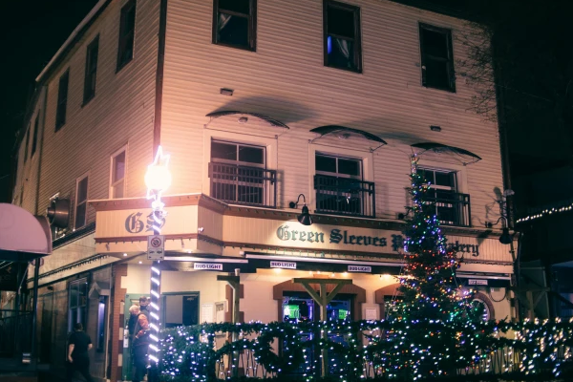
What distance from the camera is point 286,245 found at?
672 inches

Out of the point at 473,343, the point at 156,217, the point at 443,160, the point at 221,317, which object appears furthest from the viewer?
the point at 443,160

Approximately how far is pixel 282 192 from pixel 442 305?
4.81 meters

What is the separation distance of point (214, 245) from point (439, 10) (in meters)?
10.8

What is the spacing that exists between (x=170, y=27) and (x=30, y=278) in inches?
528

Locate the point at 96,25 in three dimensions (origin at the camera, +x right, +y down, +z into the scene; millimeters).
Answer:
(-5997, -5242, 21309)

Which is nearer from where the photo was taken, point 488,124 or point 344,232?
point 344,232

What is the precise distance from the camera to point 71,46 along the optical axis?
922 inches

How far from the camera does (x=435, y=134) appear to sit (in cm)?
2021

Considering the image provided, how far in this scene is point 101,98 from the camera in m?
19.9

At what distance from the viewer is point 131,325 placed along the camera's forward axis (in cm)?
1571

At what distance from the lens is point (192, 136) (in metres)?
16.6

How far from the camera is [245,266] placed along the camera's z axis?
1573cm

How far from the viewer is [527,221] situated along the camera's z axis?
917 inches

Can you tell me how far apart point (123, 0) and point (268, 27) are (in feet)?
15.2

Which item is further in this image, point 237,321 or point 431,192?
point 431,192

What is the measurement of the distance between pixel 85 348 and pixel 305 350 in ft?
17.6

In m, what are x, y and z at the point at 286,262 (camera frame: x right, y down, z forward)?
(-0.01, 1.68, 16.03)

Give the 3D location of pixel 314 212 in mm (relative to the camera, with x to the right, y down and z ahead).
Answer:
(732, 558, 17698)

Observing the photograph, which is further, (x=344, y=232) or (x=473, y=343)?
(x=344, y=232)

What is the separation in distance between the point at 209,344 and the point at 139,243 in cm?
320

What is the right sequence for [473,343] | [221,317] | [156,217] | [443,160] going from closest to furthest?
[156,217], [473,343], [221,317], [443,160]

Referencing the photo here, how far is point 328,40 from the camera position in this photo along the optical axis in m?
19.2
